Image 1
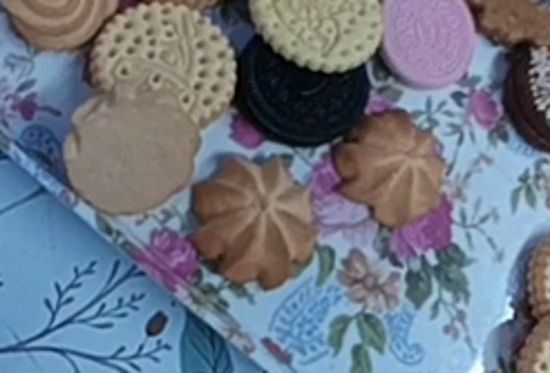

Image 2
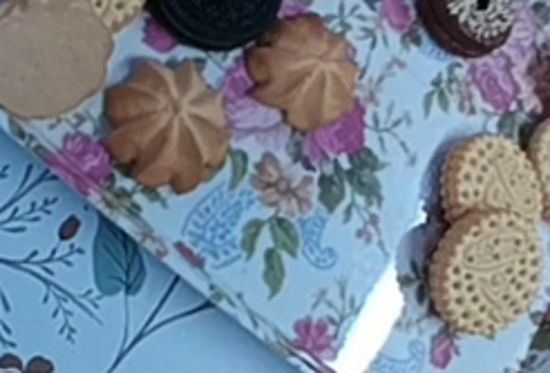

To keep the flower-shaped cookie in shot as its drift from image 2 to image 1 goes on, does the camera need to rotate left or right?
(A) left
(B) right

B

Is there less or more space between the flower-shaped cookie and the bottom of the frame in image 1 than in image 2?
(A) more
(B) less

B

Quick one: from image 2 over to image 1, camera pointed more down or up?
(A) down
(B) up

B

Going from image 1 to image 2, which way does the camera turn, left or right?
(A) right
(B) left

A

